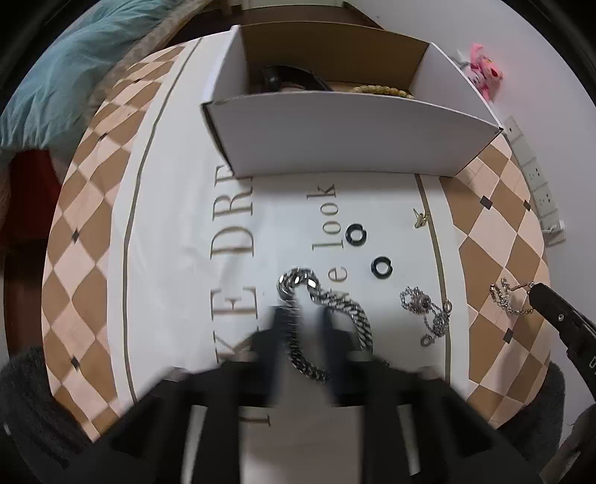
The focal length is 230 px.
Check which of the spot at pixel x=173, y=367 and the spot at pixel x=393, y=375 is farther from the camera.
The spot at pixel x=173, y=367.
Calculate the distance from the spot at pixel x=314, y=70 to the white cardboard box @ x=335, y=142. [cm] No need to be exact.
12 cm.
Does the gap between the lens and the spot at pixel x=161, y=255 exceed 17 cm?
No.
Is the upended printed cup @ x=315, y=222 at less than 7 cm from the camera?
No upended printed cup visible.
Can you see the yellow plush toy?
No.
